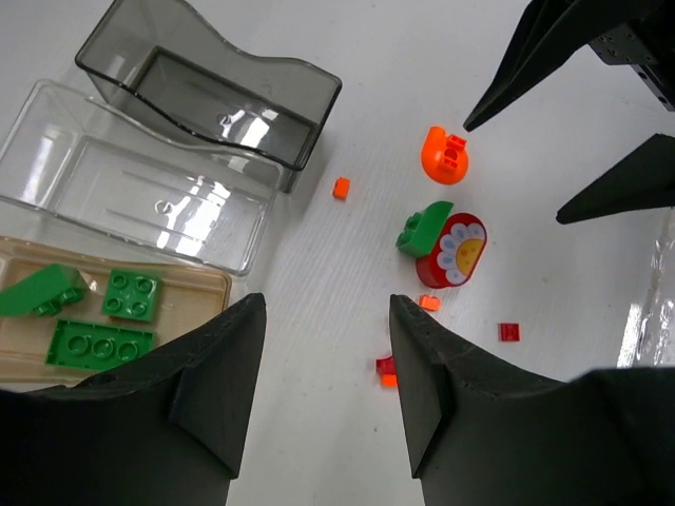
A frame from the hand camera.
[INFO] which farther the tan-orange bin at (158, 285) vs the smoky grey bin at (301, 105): smoky grey bin
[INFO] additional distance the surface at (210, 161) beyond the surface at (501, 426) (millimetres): 280
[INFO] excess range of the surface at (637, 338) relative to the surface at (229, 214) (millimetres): 66
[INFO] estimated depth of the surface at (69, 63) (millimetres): 321
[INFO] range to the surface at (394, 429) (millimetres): 327
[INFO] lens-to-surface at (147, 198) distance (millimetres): 316
